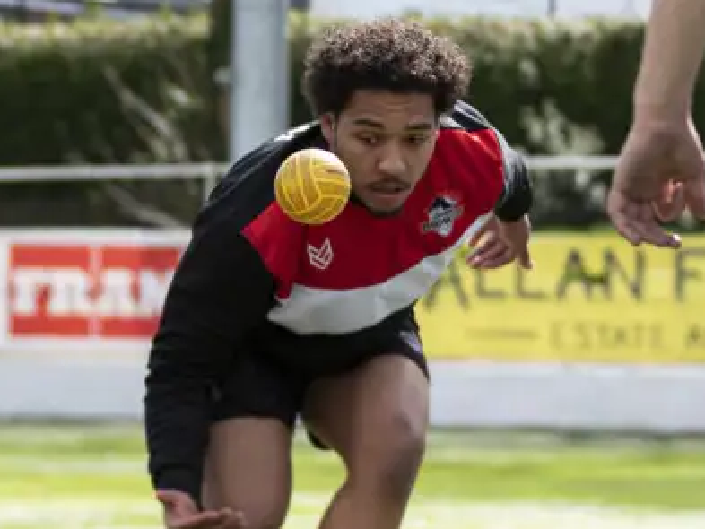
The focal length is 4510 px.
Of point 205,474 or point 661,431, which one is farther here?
point 661,431

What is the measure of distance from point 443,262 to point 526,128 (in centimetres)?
3147

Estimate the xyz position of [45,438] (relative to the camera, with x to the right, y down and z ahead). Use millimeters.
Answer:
(-2153, 1221, 31659)

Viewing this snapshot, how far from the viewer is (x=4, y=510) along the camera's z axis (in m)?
22.2

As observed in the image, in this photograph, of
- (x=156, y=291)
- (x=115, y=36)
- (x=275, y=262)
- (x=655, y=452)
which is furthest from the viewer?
(x=115, y=36)

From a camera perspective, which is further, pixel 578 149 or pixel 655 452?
pixel 578 149

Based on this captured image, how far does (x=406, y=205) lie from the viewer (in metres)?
9.13

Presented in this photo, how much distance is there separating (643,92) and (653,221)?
413mm

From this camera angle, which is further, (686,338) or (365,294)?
(686,338)

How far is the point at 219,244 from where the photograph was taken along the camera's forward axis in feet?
29.4

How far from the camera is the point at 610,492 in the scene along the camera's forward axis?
79.8ft

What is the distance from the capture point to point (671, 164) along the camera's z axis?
5.81 meters

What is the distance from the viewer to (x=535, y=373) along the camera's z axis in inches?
1317

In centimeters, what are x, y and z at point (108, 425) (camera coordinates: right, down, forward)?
(-185, 123, 3429)

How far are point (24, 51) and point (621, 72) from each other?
7613 mm

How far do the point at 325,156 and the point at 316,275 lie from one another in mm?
478

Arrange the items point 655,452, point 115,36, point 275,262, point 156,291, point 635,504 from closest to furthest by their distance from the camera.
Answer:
point 275,262
point 635,504
point 655,452
point 156,291
point 115,36

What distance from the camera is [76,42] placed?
45.6 metres

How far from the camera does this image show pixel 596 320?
110 feet

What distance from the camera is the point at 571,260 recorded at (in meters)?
33.4

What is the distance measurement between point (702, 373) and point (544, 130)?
335 inches

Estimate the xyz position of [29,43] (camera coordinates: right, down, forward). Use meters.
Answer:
(-3.30, -2.25, 46.19)

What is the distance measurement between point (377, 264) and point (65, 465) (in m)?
18.2
